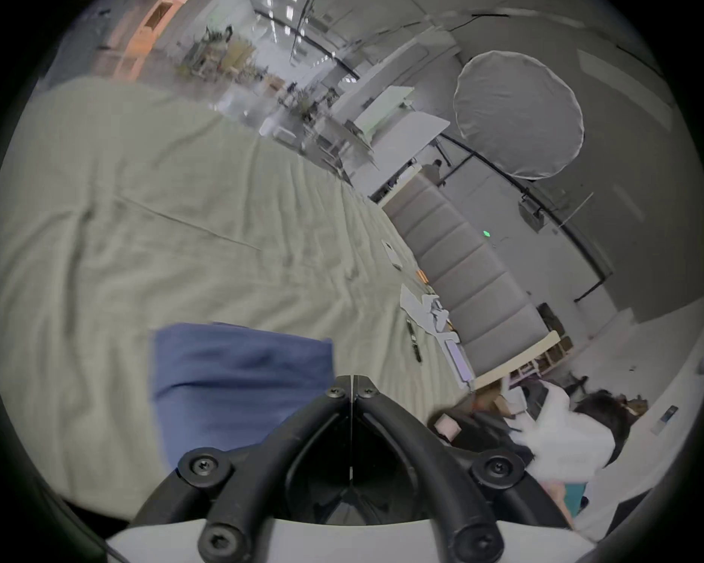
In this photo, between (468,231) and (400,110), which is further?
(400,110)

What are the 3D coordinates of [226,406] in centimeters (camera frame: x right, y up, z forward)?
(-12.7, -12.6, 16.8)

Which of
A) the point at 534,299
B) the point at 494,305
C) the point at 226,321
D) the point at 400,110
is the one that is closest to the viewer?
the point at 226,321

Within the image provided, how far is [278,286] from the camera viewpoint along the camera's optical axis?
0.335 m

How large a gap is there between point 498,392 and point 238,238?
2304 mm

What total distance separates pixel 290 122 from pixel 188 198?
5.389m

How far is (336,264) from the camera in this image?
50.6cm

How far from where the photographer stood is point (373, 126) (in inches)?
124.48

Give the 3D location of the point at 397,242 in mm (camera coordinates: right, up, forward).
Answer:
(227, 196, 1047)

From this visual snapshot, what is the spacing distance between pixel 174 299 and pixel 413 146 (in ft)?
10.418

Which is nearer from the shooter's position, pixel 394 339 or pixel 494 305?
pixel 394 339

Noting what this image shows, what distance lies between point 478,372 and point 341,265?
738 millimetres

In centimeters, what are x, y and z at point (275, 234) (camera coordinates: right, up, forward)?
(-15.4, 9.6, 41.1)

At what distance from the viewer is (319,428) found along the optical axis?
59 millimetres

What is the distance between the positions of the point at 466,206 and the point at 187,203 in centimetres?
901.4

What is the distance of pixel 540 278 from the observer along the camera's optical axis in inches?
199.96

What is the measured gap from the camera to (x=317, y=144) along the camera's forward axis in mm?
4262

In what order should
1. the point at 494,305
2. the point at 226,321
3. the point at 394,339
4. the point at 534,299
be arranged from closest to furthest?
the point at 226,321
the point at 394,339
the point at 494,305
the point at 534,299

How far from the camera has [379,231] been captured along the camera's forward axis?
37.64 inches

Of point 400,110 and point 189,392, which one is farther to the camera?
point 400,110

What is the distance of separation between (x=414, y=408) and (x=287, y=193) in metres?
0.620

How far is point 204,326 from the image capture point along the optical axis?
0.666 feet

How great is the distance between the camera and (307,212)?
0.572 metres
